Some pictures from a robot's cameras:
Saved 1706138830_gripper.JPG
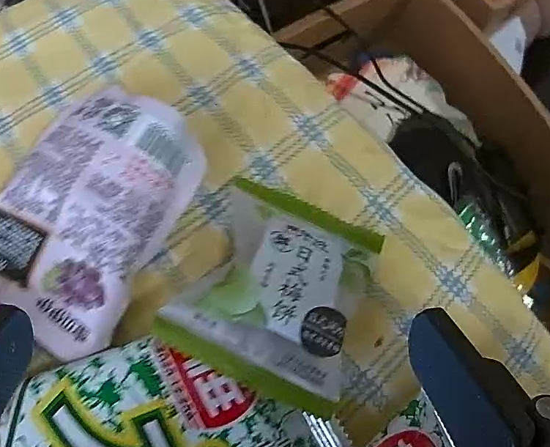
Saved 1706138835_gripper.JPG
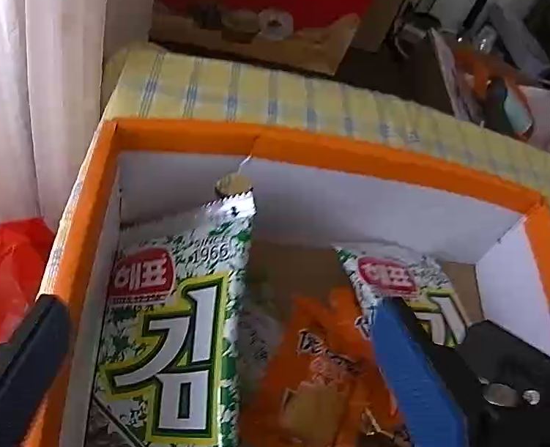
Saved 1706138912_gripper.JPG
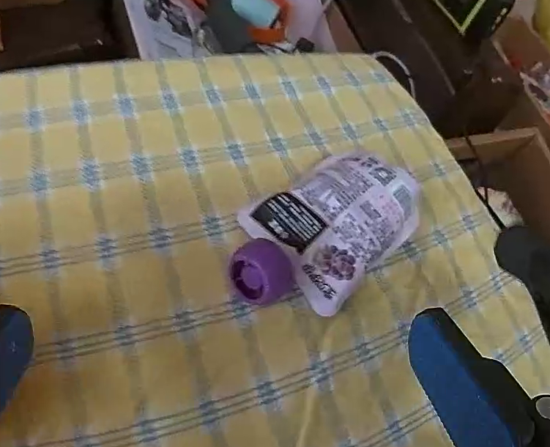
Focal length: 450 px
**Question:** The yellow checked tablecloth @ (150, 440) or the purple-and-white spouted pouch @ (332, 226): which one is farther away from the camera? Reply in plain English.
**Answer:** In this photo, of the yellow checked tablecloth @ (150, 440) and the purple-and-white spouted pouch @ (332, 226), the more distant one is the purple-and-white spouted pouch.

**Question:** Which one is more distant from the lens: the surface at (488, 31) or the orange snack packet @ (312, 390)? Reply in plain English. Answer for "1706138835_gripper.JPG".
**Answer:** Of the surface at (488, 31) and the orange snack packet @ (312, 390), the one sitting further away is the surface at (488, 31).

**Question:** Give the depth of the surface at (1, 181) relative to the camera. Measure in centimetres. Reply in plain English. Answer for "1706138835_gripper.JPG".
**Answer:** The z-distance from the camera to the surface at (1, 181) is 31.3cm.

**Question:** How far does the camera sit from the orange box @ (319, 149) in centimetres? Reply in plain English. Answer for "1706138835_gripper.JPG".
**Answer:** Measured from the camera, the orange box @ (319, 149) is 21.3cm away.

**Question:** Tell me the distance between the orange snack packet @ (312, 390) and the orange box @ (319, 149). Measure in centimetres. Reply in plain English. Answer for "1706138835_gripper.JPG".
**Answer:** In the real scene, the orange snack packet @ (312, 390) and the orange box @ (319, 149) are separated by 11.2cm, point to point.

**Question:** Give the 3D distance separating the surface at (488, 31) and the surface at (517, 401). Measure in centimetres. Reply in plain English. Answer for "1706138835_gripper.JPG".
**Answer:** The Euclidean distance from the surface at (488, 31) to the surface at (517, 401) measures 97.8cm.

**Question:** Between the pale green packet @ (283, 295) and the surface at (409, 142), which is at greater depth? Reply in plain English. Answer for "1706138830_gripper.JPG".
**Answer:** When the pale green packet @ (283, 295) and the surface at (409, 142) are compared by camera distance, the farther is the surface at (409, 142).

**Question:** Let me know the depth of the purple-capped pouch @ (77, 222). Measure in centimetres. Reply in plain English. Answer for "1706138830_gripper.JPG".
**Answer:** From where the picture was taken, the purple-capped pouch @ (77, 222) is about 14.2cm away.

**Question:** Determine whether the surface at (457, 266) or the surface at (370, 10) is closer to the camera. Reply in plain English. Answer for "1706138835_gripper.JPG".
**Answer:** Comparing the surface at (457, 266) and the surface at (370, 10), the smaller distance from the camera belongs to the surface at (457, 266).

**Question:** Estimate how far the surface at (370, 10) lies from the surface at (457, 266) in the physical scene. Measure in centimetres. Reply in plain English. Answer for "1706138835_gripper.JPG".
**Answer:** The real-world distance between the surface at (457, 266) and the surface at (370, 10) is approximately 51.5cm.

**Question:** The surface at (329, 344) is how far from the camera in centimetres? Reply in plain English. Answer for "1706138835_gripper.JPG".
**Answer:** Looking through the camera, the surface at (329, 344) is about 21.0cm away.

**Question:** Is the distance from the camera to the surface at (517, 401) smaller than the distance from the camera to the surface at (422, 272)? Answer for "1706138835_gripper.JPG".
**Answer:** Yes

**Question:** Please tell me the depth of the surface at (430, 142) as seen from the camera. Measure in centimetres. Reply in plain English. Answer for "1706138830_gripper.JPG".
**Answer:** The surface at (430, 142) is at a depth of 41.3cm.

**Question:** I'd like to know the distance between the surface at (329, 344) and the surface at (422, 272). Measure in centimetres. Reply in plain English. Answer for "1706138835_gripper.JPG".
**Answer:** The real-world distance between the surface at (329, 344) and the surface at (422, 272) is approximately 7.4cm.

